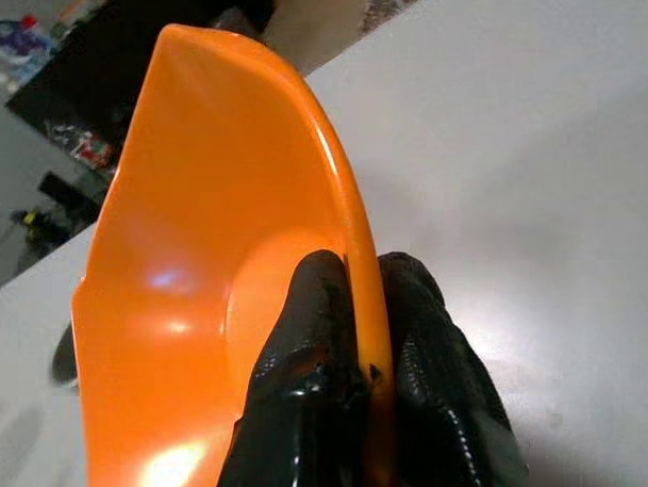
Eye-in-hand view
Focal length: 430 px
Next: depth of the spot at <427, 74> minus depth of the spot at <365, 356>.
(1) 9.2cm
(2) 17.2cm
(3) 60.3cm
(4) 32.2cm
4

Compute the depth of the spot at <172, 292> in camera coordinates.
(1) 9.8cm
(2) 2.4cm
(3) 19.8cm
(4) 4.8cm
3

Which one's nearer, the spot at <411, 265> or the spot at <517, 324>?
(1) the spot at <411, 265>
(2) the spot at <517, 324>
1

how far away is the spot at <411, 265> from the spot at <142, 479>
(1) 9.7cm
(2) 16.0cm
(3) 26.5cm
2

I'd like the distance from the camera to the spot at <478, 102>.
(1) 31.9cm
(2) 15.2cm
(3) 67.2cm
1

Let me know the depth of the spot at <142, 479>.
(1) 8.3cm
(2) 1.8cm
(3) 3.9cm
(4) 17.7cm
4

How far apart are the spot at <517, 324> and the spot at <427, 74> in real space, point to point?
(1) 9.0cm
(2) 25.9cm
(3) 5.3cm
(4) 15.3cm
2

